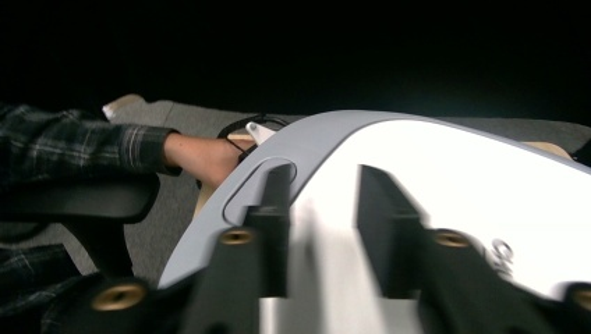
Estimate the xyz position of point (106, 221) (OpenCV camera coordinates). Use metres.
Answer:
(-0.237, 0.070, 0.379)

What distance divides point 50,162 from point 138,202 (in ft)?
0.374

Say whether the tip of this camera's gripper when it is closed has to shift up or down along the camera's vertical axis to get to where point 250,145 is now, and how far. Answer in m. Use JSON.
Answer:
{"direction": "up", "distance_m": 0.034}

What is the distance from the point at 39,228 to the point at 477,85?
186.5 centimetres

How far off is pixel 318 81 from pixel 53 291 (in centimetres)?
107.3

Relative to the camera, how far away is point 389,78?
1.212m

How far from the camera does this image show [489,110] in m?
1.352

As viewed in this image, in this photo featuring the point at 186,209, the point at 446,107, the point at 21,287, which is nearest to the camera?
the point at 21,287

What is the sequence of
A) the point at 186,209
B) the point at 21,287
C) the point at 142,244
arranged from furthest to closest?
the point at 186,209, the point at 142,244, the point at 21,287

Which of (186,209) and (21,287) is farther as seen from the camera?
(186,209)

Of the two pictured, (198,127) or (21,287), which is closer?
(21,287)

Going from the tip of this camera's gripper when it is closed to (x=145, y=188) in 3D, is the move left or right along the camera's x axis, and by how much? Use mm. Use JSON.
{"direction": "left", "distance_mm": 210}

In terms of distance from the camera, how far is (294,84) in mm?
1245

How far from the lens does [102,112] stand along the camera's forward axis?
49.01 inches

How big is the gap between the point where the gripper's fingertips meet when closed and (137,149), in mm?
337

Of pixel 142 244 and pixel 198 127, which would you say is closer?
pixel 142 244

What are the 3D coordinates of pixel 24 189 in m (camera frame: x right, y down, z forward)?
(-0.350, 0.030, 0.389)

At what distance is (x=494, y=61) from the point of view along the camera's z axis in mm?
1149

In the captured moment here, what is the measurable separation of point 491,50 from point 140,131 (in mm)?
1236

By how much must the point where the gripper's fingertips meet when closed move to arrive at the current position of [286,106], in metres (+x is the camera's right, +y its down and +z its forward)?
(-0.047, -0.275, 1.234)

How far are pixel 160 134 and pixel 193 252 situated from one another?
1.062 ft

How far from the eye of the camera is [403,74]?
1195mm

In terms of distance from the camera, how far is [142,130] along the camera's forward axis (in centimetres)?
38.4

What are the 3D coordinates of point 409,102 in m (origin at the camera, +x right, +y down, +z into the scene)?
(0.492, -0.279, 1.305)

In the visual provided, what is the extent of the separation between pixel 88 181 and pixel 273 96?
38.45 inches

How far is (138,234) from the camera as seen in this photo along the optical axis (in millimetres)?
1134

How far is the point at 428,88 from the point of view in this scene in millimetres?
1248
